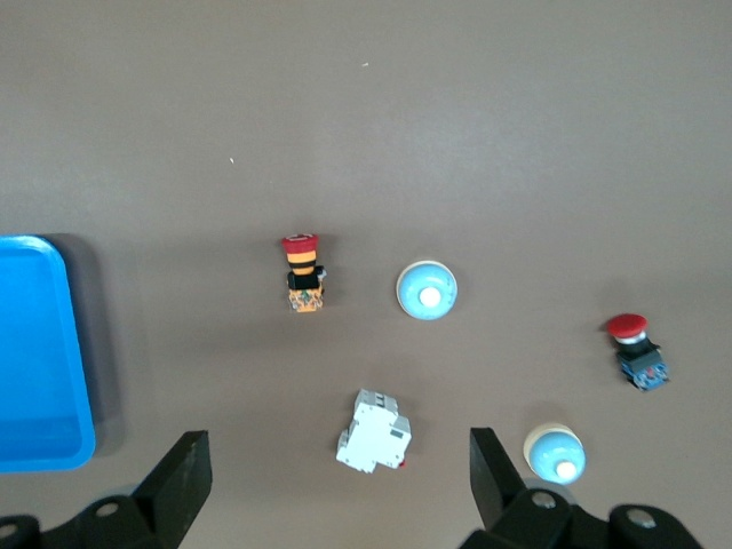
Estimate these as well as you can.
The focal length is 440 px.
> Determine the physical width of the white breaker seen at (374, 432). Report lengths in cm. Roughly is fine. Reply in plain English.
To fit around the white breaker seen at (374, 432), the fingers should spread 7 cm.
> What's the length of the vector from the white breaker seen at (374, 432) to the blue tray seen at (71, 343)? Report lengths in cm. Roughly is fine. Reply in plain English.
The direct distance between the white breaker seen at (374, 432) and the blue tray seen at (71, 343) works out to 33 cm.
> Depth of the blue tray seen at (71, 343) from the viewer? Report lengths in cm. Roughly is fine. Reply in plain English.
The distance from the camera to the blue tray seen at (71, 343) is 46 cm.
